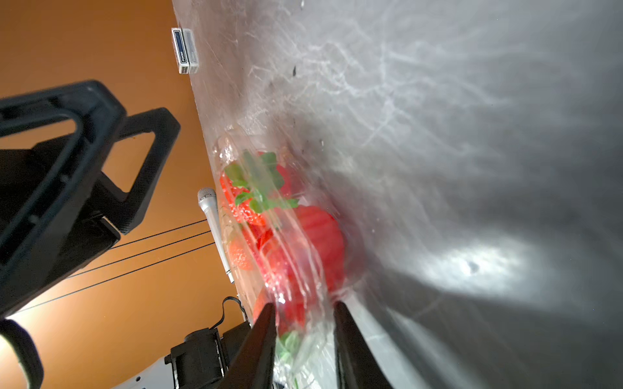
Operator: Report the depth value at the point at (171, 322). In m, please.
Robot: Approximately 0.630 m.
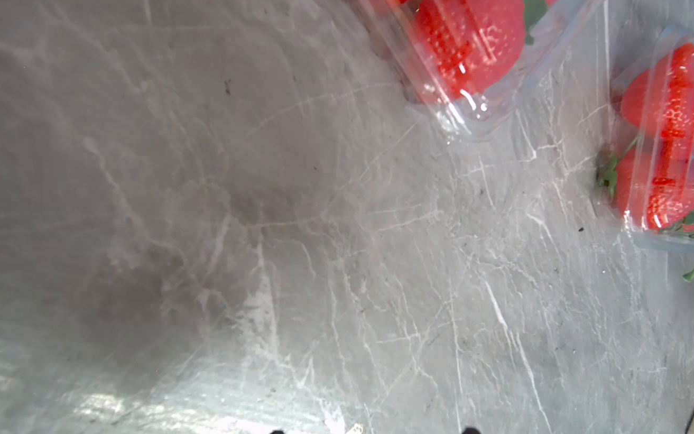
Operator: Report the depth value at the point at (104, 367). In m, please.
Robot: Approximately 0.112 m.
